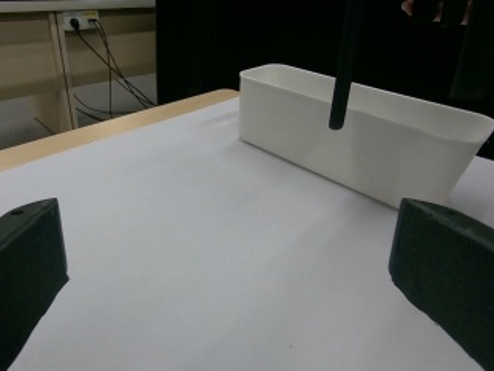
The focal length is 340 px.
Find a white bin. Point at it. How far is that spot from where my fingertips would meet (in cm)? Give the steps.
Where the fingertips would meet: pixel (229, 208), depth ~ 11.4 cm
White bin: pixel (368, 144), depth ~ 35.5 cm
Ahead = object depth - fingertip depth = 35.5 - 11.4 = 24.1 cm
Right of the fingertips ~ 16.9 cm
Down from the fingertips ~ -5.2 cm
Total distance = sqrt(ahead**2 + right**2 + down**2) = sqrt(24.1**2 + 16.9**2 + (-5.2)**2) = 29.9 cm
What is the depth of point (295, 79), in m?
0.480
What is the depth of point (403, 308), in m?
0.263
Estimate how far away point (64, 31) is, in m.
1.564
